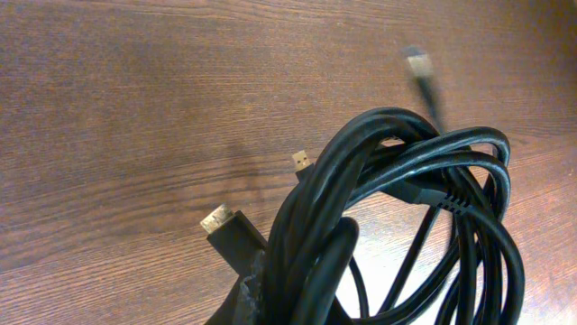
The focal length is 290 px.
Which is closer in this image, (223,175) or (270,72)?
(223,175)

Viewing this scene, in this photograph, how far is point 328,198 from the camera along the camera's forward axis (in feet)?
0.255

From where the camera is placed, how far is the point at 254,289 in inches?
2.67

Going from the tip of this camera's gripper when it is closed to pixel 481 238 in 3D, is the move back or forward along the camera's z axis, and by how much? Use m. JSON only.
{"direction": "forward", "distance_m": 0.025}

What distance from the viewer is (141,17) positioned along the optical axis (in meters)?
0.232

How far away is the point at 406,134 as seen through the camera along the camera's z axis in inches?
3.88

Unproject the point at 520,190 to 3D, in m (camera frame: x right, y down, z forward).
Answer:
(0.318, 0.038, 0.397)

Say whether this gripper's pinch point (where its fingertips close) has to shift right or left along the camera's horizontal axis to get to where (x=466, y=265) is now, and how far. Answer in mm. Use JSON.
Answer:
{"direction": "right", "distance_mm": 73}

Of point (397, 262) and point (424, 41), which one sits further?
point (424, 41)

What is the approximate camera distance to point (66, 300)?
0.176 metres

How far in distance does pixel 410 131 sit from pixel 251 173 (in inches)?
6.33

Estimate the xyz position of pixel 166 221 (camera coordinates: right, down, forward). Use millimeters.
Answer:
(-88, 42, 208)

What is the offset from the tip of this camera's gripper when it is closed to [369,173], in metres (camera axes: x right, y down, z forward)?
(0.026, -0.030, -0.002)

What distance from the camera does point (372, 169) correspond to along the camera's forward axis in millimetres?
94

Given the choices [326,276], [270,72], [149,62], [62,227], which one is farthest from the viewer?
[270,72]

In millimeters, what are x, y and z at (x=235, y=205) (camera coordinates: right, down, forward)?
(-42, 33, 231)

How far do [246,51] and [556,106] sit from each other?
1.793ft

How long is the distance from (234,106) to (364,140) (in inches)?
7.08

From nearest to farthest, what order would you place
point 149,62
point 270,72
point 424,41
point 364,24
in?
point 149,62 → point 270,72 → point 364,24 → point 424,41

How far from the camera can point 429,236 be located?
310 mm

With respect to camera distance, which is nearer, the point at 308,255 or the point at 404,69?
the point at 308,255

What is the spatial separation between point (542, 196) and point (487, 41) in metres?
0.243

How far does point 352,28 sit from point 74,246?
326 millimetres

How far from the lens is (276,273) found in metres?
0.073

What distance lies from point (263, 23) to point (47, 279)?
0.850ft

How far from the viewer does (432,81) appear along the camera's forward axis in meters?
0.367

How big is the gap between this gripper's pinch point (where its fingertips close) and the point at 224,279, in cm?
14.0
